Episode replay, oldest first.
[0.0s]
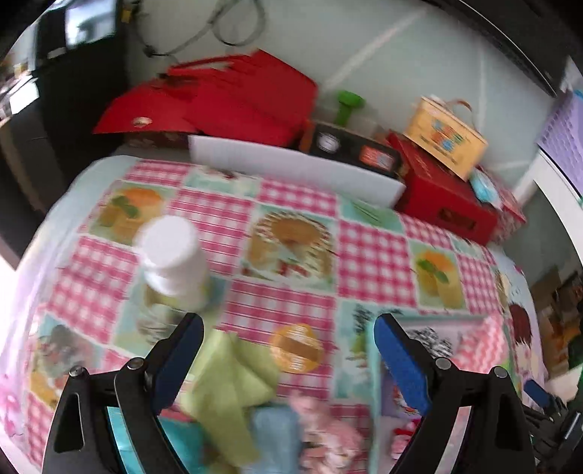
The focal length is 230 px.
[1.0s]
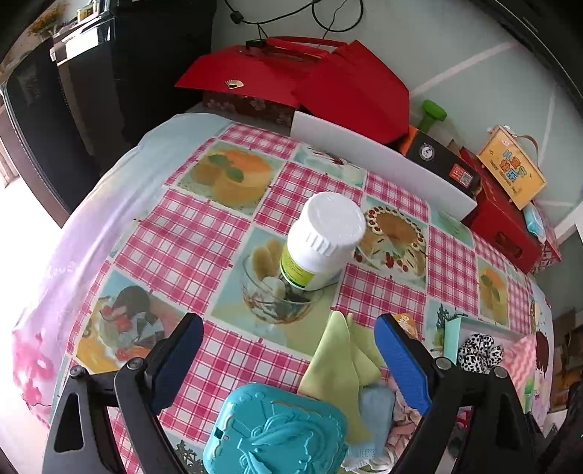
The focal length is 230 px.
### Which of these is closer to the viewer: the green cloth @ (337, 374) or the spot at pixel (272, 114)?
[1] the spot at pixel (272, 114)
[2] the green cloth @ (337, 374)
[2] the green cloth @ (337, 374)

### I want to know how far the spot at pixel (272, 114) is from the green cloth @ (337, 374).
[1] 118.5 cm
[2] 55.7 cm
[2] 55.7 cm

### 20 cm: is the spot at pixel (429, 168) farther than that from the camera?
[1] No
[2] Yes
[2] Yes

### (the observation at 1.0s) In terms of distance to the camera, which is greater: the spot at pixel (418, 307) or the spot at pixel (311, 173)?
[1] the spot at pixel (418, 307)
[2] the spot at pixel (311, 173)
[2] the spot at pixel (311, 173)

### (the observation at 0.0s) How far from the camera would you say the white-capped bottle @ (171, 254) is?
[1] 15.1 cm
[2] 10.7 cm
[1] 15.1 cm

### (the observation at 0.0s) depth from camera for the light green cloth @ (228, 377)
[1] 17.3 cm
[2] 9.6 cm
[1] 17.3 cm

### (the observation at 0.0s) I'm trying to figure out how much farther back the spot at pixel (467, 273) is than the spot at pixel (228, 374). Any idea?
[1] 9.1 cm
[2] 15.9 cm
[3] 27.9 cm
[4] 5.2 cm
[2] 15.9 cm

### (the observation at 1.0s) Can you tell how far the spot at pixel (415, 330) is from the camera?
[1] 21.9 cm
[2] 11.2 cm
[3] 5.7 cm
[1] 21.9 cm

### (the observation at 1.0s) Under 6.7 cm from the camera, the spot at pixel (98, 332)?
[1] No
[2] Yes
[1] No

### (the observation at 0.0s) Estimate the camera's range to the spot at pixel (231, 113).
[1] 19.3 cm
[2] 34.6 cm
[2] 34.6 cm

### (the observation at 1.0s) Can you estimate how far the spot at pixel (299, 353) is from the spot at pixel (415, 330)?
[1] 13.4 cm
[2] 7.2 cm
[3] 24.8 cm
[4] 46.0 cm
[1] 13.4 cm

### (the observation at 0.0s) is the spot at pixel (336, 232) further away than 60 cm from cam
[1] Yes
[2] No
[2] No

